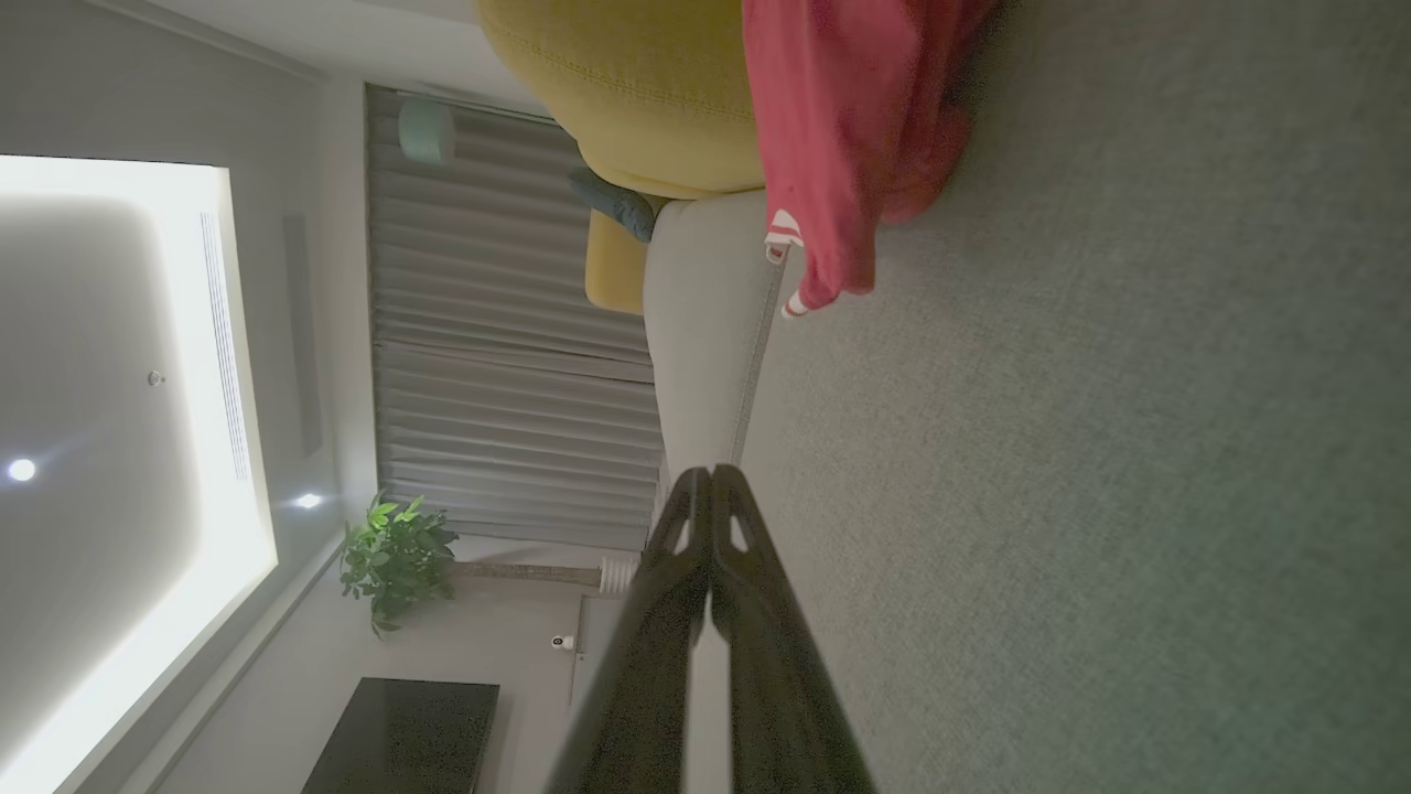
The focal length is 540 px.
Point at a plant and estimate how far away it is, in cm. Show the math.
Location: (399, 558)
Opposite edges: (344, 588), (444, 528)
Span in pixels = sqrt((444 - 344)^2 + (588 - 528)^2) = 117 px
True span: about 68.5 cm
Depth = focal length * true span / span in pixels = 540 * 68.5 / 117 = 316.2 cm
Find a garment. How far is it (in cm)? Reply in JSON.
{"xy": [850, 62], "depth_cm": 16.4}
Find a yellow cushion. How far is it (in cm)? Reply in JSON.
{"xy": [614, 274], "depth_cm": 282.6}
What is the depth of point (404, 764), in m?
2.457
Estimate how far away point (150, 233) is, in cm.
216.4
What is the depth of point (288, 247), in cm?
310.7
